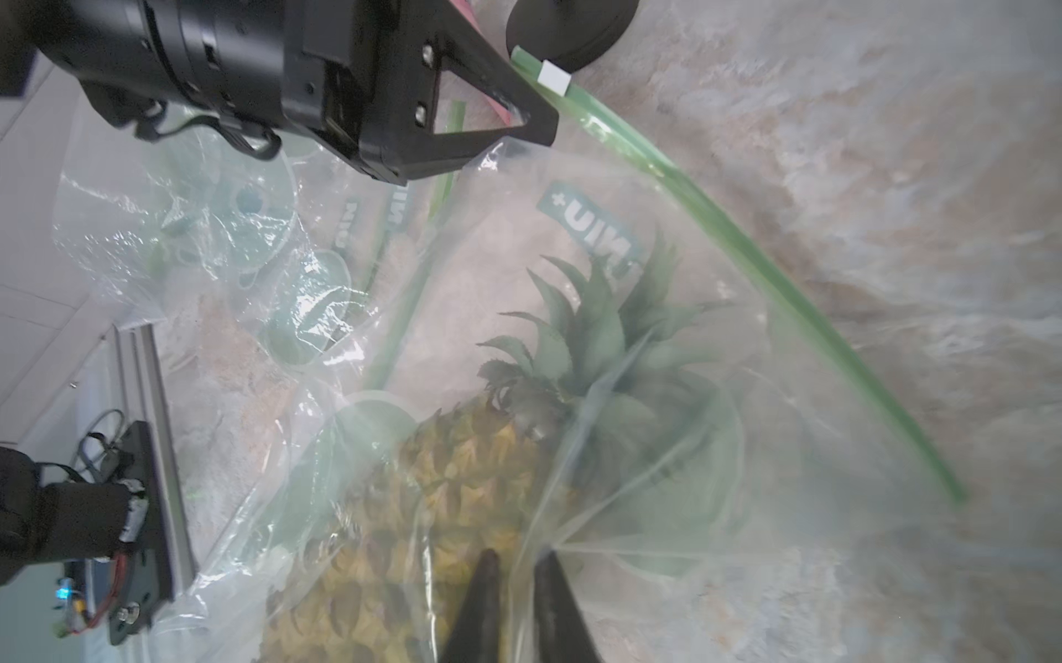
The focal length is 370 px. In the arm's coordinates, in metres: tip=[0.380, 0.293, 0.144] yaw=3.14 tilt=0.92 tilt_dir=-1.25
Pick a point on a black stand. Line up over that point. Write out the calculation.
Black stand: pixel (566, 31)
Spot straight below the gripper: (606, 539)
Gap right in the picture: about 0.004 m
Gap up in the picture: about 0.357 m
Picture right, in the arm's axes = (cos(yaw), sin(yaw)) = (cos(3.14), sin(3.14)) = (-1.000, 0.002)
Picture up, in the arm's axes = (-sin(yaw), cos(yaw)) = (-0.002, -1.000)
Move = gap right * picture right + gap up * picture up = 0.004 * (-1.000, 0.002) + 0.357 * (-0.002, -1.000) = (-0.005, -0.357) m
Goal = tip + move = (0.380, 0.293) + (-0.005, -0.357) = (0.375, -0.064) m
Distance to move = sqrt((-0.005)^2 + (-0.357)^2) = 0.357 m
Already lined up (within 0.02 m)? 0.357 >= 0.02, so no
